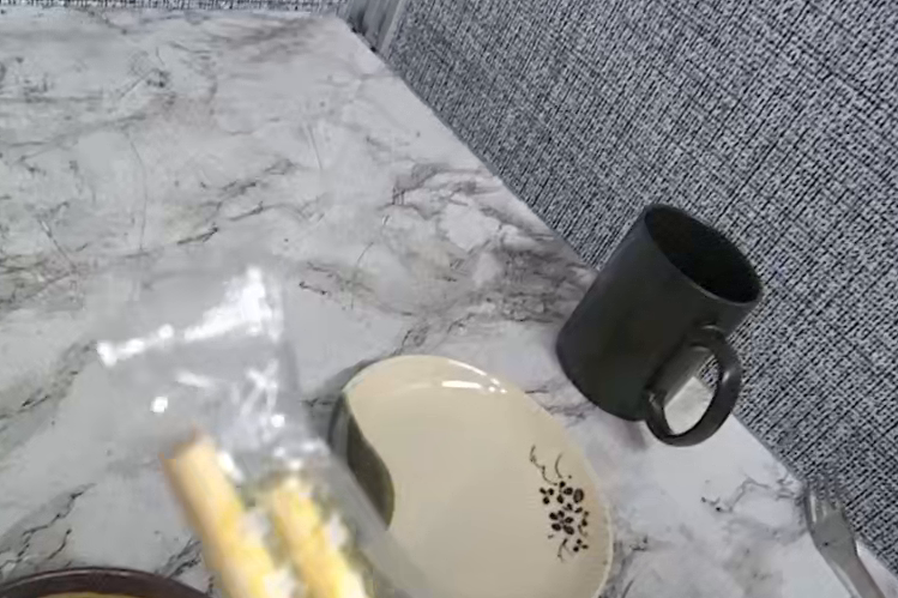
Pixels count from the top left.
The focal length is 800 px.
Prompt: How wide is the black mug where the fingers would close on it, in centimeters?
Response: 9.0

